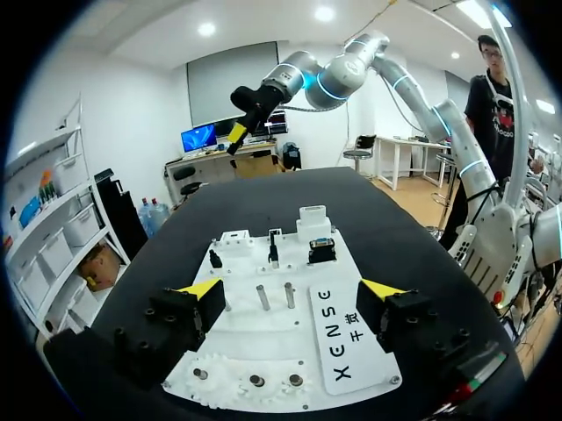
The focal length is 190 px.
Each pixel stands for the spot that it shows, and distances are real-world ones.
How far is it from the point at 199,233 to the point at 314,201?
305 millimetres

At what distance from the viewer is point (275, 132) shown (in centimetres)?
271.4

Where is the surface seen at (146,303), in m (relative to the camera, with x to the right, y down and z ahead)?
(-0.237, 0.148, 0.210)

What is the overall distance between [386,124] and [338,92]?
7.646ft

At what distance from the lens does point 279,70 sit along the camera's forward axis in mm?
370

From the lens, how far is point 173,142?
234.8 cm

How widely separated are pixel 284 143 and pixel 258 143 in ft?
1.722

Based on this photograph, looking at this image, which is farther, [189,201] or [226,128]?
[226,128]

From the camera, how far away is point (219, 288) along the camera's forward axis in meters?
0.104

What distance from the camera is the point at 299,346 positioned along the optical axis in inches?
6.19

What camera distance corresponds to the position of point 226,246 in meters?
0.321

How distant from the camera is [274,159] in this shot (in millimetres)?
1609

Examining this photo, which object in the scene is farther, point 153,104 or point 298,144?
point 298,144

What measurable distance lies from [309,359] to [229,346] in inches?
3.46

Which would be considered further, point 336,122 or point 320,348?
point 336,122

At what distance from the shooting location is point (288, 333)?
0.173 metres

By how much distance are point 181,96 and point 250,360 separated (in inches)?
140.64

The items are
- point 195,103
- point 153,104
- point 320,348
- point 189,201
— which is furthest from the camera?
point 195,103

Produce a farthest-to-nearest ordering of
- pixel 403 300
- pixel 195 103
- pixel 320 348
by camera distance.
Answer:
pixel 195 103, pixel 320 348, pixel 403 300

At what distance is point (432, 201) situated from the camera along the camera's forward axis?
195.4cm

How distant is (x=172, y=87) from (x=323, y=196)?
324.3 centimetres

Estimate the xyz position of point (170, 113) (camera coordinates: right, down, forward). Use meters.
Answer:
(-1.877, -1.596, 2.157)

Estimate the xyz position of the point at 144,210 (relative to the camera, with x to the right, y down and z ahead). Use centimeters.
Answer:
(-156.4, -3.7, 154.6)
